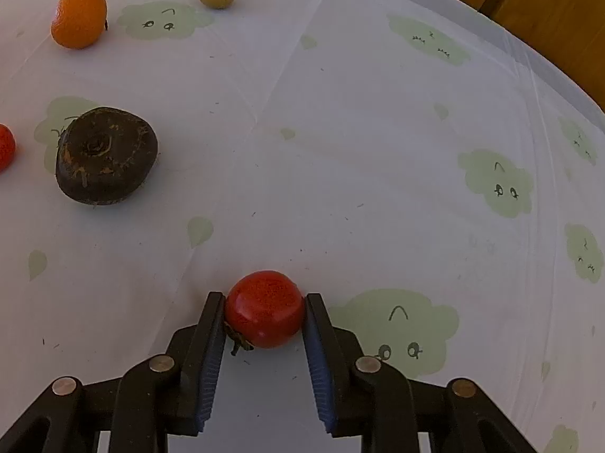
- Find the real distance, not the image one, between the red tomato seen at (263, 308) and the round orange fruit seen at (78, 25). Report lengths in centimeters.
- 18.1 cm
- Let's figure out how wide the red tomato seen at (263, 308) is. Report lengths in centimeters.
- 2.6 cm
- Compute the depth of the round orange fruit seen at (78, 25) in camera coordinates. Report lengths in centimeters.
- 14.2 cm
